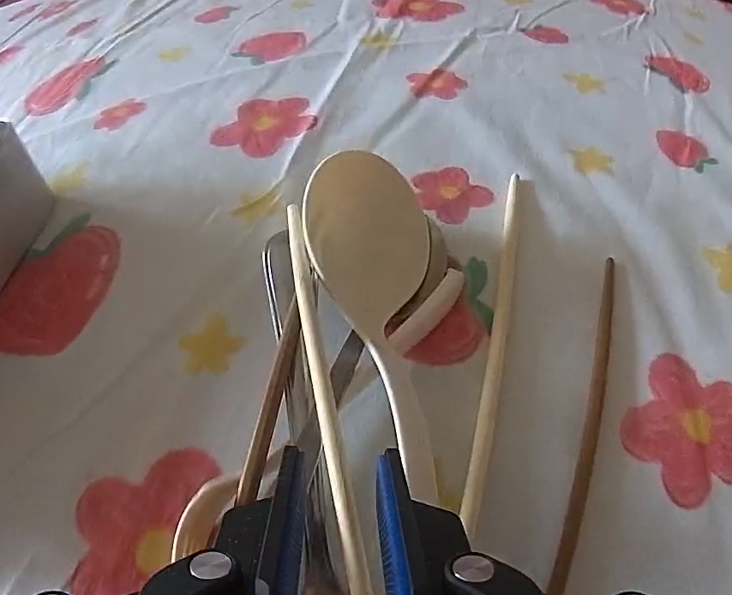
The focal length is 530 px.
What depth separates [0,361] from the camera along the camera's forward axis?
0.190 meters

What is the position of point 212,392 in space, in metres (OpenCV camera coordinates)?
(-0.053, 0.032, 0.175)

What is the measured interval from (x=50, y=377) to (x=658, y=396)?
23.0cm

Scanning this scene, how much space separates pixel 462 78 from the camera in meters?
0.285

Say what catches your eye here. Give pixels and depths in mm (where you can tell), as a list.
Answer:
- brown chopstick [593,410]: 161 mm
- pale chopstick [313,344]

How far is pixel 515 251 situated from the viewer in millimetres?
203

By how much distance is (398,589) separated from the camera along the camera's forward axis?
0.078 metres

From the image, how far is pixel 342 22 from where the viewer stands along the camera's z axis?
343 millimetres

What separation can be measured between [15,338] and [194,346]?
9.2cm

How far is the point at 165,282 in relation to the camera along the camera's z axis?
0.679 feet

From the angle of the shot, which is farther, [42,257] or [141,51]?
[141,51]

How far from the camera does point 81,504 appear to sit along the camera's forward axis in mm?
151

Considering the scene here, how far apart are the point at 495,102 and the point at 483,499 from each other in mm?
209

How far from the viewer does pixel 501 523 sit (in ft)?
0.466

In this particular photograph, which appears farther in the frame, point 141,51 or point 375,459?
point 141,51

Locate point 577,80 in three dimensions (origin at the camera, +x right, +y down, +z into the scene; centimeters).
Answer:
(12.8, -13.2, 28.2)

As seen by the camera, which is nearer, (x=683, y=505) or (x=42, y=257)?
(x=683, y=505)

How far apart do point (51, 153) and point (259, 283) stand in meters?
0.197
